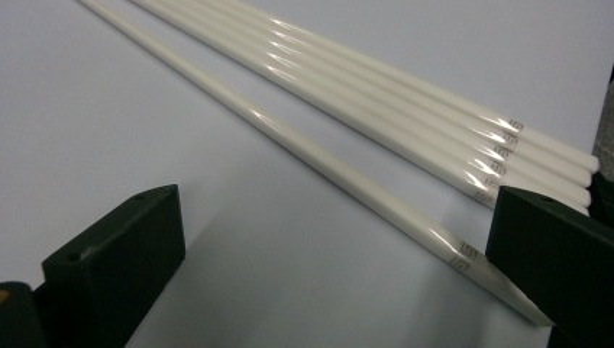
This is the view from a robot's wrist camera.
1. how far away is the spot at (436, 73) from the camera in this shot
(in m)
0.138 m from the camera.
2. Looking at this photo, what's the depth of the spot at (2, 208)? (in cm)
Depth: 10.2 cm.
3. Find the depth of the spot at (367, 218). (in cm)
Approximately 10.8 cm.
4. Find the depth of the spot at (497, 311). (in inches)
It's about 3.4 in away.
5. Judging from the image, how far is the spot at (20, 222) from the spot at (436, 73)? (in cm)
About 16.5 cm apart.
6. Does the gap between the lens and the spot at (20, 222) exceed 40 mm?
Yes
